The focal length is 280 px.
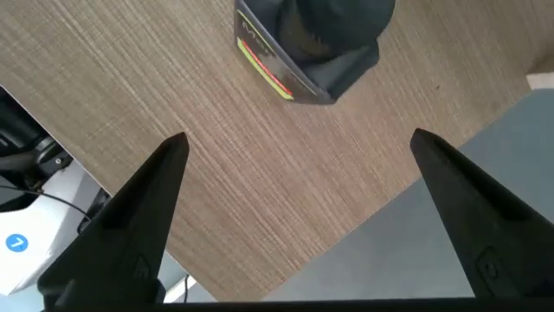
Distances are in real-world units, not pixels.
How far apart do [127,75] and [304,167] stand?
0.141 m

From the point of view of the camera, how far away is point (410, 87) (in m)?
0.229

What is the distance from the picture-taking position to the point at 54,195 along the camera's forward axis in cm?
80.0

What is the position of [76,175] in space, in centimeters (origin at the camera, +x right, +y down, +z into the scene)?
(-58.6, 5.9, 82.4)

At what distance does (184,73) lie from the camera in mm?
195

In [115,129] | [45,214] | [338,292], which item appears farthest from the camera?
[338,292]

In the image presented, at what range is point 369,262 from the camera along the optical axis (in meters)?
1.109

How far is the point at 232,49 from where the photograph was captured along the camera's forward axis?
0.200 m

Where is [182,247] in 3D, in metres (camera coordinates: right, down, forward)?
(-0.073, 0.072, 0.220)

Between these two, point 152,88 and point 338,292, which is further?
point 338,292

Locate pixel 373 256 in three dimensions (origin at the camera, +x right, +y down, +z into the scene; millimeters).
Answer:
(383, 400, 1110)

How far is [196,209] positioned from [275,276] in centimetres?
9.1

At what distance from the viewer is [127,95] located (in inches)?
7.38

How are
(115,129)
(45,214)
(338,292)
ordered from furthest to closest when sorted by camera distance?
1. (338,292)
2. (45,214)
3. (115,129)

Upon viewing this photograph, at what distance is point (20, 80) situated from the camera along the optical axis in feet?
0.572

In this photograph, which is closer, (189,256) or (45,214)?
(189,256)

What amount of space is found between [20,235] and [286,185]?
90.6 cm

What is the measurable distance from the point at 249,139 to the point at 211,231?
0.258 feet

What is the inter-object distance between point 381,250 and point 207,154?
1.084 m

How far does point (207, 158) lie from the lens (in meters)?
0.208

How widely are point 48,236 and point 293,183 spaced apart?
872 millimetres

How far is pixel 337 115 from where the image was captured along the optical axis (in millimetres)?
223
